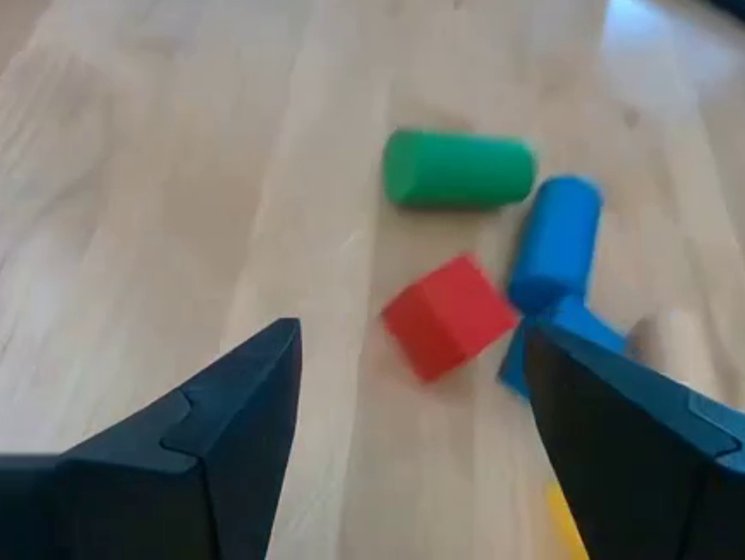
Which direction in the image should the blue cylinder at (550, 277) move to be in line with the gripper? Say right or left. Format: JSON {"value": "left"}
Would driving the gripper straight ahead bring it within 0.05 m of the green cylinder? Format: JSON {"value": true}
From the gripper, is the red cube at (450, 313) toward the right or left edge of the image? Format: JSON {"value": "right"}
In the image, to move the blue cylinder at (550, 277) to the green cylinder at (450, 170), is the direction down or up? Format: JSON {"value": "up"}
For the green cylinder at (450, 170) to reach the red cube at (450, 313), which vertical direction in the image does it need to move? Format: JSON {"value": "down"}
